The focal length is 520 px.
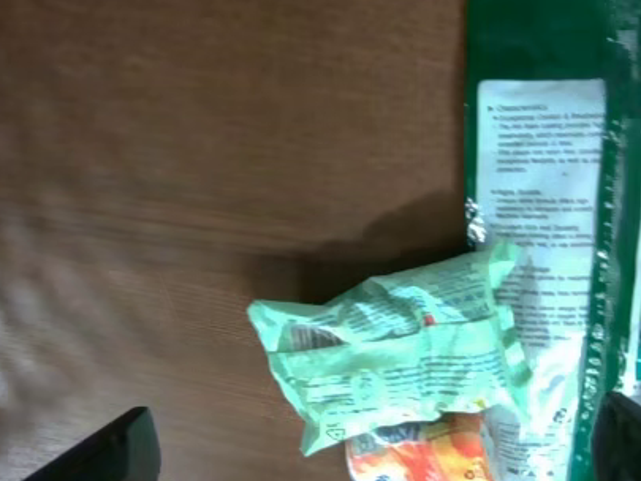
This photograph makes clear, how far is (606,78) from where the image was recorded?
205 millimetres

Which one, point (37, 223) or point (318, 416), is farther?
point (37, 223)

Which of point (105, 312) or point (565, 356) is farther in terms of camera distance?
point (105, 312)

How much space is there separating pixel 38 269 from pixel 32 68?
10.0cm

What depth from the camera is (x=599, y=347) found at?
222mm

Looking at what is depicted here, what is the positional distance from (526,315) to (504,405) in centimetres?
4.1

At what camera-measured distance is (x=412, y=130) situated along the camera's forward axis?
0.234 metres

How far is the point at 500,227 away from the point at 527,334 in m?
0.051

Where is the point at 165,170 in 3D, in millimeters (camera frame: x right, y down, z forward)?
(-74, -34, 257)

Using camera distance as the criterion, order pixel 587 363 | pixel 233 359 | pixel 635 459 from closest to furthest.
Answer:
pixel 635 459, pixel 587 363, pixel 233 359

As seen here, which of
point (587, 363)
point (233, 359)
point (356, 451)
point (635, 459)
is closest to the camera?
point (635, 459)

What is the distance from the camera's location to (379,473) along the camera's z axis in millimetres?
249

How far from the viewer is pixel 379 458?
249 millimetres

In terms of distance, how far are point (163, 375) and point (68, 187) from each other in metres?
0.108

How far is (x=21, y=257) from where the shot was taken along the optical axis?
0.279 m

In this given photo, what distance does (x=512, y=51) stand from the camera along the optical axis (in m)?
0.213

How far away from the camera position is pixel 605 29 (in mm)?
204

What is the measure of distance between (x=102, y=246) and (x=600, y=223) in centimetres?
23.9

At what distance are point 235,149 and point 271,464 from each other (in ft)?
0.559

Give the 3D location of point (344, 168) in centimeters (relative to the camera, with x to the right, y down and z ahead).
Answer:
(1.2, -3.4, 24.3)

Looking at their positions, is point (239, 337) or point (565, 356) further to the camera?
point (239, 337)

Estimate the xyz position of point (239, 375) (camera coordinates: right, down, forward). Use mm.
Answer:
(-42, 72, 274)

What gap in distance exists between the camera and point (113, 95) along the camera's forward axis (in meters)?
0.253
